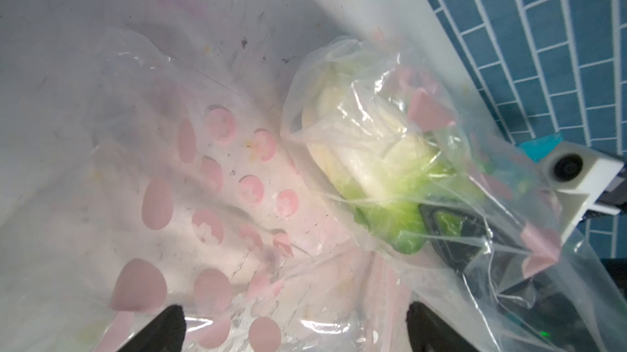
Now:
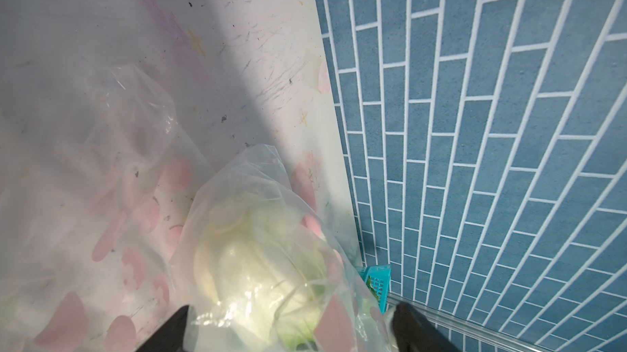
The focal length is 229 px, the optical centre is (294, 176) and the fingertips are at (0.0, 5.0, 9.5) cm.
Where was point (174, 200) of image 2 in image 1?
[231, 154]
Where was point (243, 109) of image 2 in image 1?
[262, 18]
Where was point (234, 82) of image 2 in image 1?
out of view
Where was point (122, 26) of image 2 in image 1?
out of view
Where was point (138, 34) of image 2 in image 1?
out of view
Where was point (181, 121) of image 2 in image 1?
[199, 69]
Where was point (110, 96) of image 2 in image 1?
[120, 75]
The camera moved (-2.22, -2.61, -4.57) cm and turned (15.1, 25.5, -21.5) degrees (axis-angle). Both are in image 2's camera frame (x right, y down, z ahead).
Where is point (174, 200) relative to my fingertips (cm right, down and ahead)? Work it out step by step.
Same point in image 1: (231, 154)
Lens distortion: small
With the camera's turn undone = (231, 154) rotated by (-15.1, -25.5, 21.5) degrees = (104, 167)
Parallax in x = 104 - 174 = -70 px
Pixels from centre = 104 - 294 = -190 px
Depth = (focal length × move right - pixels from centre × move ahead) / parallax = (229 × (-2.22) - (-190) × (-4.57)) / (-70) = (-508.38 - 868.3) / (-70) = -1376.68 / (-70) = 19.7 cm
Right of the camera ≈ -10.4 cm
Down from the camera ≈ 1.9 cm
From the fingertips = (right, down, depth) - fingertips = (-10.4, 1.9, 19.7) - (0.0, 5.0, 9.5) = (-10.4, -3.1, 10.2) cm
Between the fingers? no
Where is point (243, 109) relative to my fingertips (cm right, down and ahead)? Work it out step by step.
Same point in image 1: (262, 18)
Lens distortion: small
With the camera's turn undone = (262, 18) rotated by (-15.1, -25.5, 21.5) degrees = (211, 64)
Parallax in y = 64 - 109 = -45 px
Pixels from centre = 64 - 176 = -112 px
Depth = (focal length × move down - pixels from centre × move ahead) / parallax = (229 × (-2.61) - (-112) × (-4.57)) / (-45) = (-597.69 - 511.84) / (-45) = -1109.53 / (-45) = 24.7 cm
Right of the camera ≈ -5.6 cm
Down from the camera ≈ -6.8 cm
From the fingertips = (right, down, depth) - fingertips = (-5.6, -6.8, 24.7) - (0.0, 5.0, 9.5) = (-5.6, -11.8, 15.2) cm
Between the fingers? no
